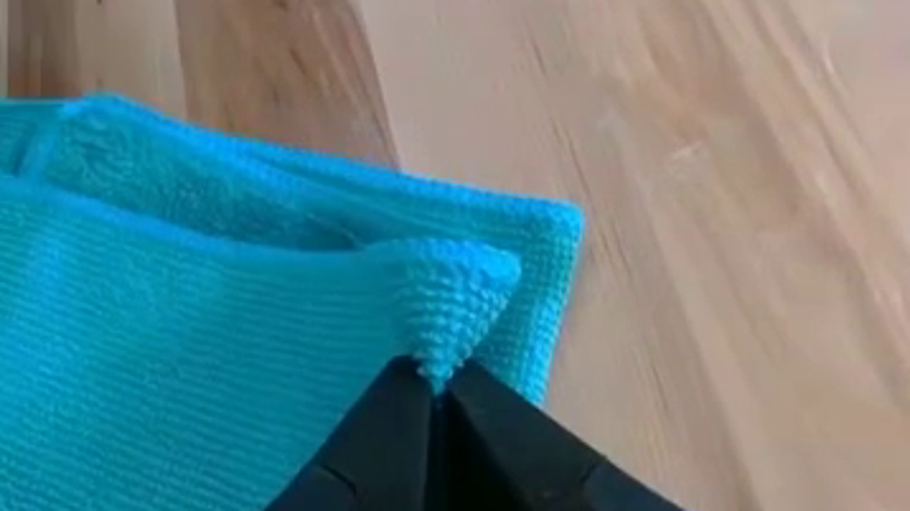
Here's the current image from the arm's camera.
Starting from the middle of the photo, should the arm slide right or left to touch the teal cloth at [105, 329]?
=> left
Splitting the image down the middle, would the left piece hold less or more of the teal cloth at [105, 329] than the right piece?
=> more
